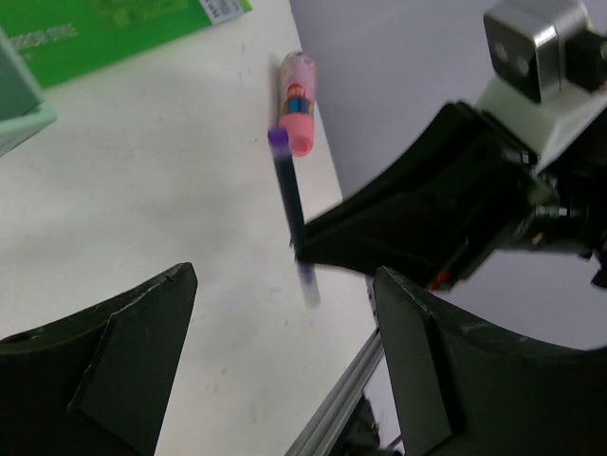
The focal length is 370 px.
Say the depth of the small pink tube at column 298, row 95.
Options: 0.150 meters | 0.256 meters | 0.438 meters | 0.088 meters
0.438 meters
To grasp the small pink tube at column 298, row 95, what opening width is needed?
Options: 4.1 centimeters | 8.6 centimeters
4.1 centimeters
